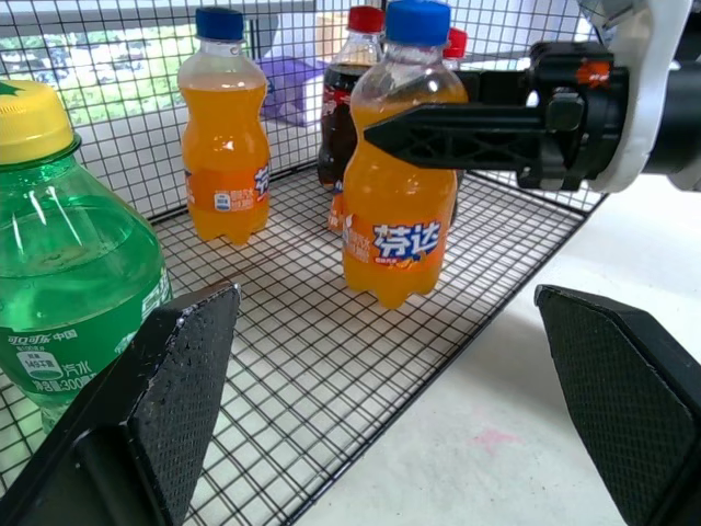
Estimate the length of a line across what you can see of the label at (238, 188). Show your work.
Real span ~ 6.1 cm
Opposite edges: (187, 192), (269, 187)
Apparent span = sqrt((269 - 187)**2 + (192 - 187)**2) = 82 px
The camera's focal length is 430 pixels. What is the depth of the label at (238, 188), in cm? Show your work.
Distance from the camera = focal length * real span / apparent span = 430 * 6.1 / 82 = 32.0 cm
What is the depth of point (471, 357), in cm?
26.2
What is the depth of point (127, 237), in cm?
16.2
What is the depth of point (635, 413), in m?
0.069
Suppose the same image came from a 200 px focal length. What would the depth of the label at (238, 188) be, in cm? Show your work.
Distance from the camera = focal length * real span / apparent span = 200 * 6.1 / 82 = 14.9 cm
